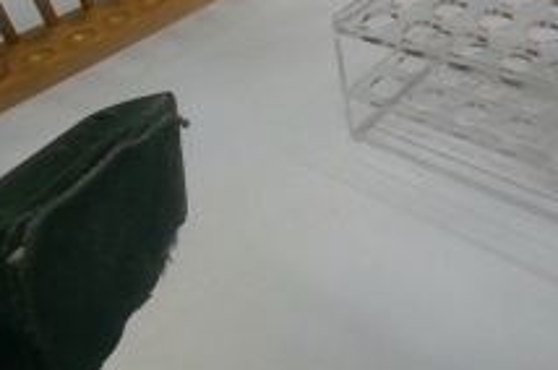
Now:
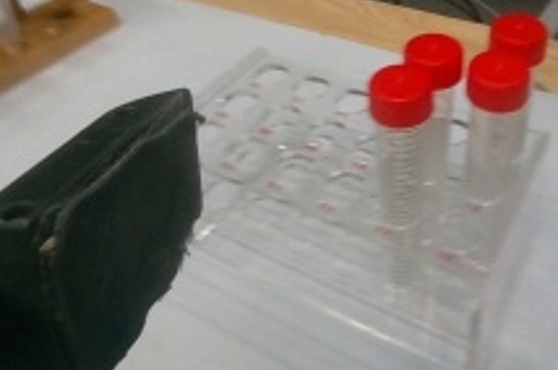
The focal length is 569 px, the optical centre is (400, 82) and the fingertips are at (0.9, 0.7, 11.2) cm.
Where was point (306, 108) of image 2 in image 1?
[472, 3]
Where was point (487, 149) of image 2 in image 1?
out of view
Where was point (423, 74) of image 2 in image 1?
out of view
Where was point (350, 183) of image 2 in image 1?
[524, 57]
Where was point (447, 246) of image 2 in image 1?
out of view
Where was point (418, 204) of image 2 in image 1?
out of view
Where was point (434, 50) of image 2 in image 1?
out of view
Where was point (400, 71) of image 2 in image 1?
out of view
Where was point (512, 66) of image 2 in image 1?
out of view
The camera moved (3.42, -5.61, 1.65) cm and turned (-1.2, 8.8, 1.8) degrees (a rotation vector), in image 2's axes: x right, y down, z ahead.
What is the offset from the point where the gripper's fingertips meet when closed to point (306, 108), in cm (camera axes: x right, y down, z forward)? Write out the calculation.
Same point in image 1: (472, 3)
Lens distortion: small
Without the rotation = (472, 3) rotated by (1.2, -8.8, -1.8) degrees = (382, -9)
Disparity in y = -9 − 108 = -117 px
Pixels from centre = -9 − 82 = -91 px
Depth = (focal length × move down − pixels from centre × move ahead) ÷ disparity = (569 × (-5.61) − (-91) × 1.65) ÷ (-117) = (-3192.09 − (-150.15)) ÷ (-117) = -3041.94 ÷ (-117) = 26.0 cm
Right of the camera = (x − centre x) × depth ÷ focal length = (306 − 400) × 26.0 ÷ 569 = -4.3 cm
Down from the camera = (y − centre y) × depth ÷ focal length = (108 − 82) × 26.0 ÷ 569 = 1.2 cm
From the fingertips = (right, down, depth) − fingertips = (-4.3, 1.2, 26.0) − (0.9, 0.7, 11.2) = (-5.2, 0.5, 14.8) cm
Is that point where the fingertips would close? no
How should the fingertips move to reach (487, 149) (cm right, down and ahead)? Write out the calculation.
Same point in image 1: out of view, so can't triangulate
Estimated depth ≈ 19.9 cm
Right of the camera = (x − centre x) × depth ÷ focal length = (487 − 400) × 19.9 ÷ 569 = 3.0 cm
Down from the camera = (y − centre y) × depth ÷ focal length = (149 − 82) × 19.9 ÷ 569 = 2.3 cm
From the fingertips = (right, down, depth) − fingertips = (3.0, 2.3, 19.9) − (0.9, 0.7, 11.2) = (2.1, 1.6, 8.7) cm
Is that point where the fingertips would close? no
